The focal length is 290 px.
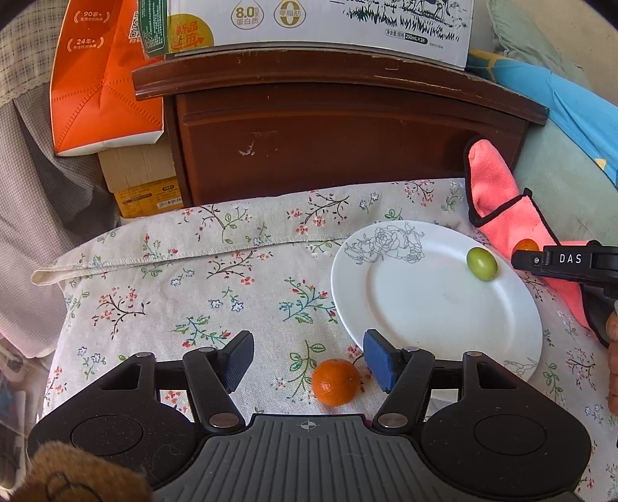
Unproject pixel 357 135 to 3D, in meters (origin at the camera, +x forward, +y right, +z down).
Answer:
(0.264, 0.048, -0.131)

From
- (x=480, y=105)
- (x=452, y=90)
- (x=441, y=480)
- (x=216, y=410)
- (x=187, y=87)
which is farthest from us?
(x=480, y=105)

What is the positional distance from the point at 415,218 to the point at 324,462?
0.29 metres

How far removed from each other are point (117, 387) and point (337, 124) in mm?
265

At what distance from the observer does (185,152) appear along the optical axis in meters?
0.24

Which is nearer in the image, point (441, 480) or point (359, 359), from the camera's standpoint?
point (441, 480)

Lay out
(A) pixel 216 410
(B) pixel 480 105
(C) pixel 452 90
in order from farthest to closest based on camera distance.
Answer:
(B) pixel 480 105 > (C) pixel 452 90 > (A) pixel 216 410

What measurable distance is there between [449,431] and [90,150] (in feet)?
1.41

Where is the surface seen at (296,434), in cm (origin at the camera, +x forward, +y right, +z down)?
(5.6, -0.3, 3.7)

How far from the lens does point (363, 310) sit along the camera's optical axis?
0.21 m

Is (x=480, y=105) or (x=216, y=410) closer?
(x=216, y=410)

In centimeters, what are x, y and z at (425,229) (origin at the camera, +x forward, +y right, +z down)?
(29.1, 12.4, -4.0)

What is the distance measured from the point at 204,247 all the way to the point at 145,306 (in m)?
0.08

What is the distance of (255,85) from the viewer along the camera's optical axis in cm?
20.7

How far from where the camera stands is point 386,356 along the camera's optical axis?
0.10 m

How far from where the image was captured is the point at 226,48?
21.0 centimetres

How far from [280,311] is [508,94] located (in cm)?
34.6

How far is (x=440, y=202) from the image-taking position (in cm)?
30.8

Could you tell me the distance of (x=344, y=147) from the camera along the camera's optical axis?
270 millimetres

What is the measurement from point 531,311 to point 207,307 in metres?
0.29

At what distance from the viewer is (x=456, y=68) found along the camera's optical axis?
0.859 ft

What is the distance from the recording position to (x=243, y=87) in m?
0.20

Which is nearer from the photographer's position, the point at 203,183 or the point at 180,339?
the point at 180,339
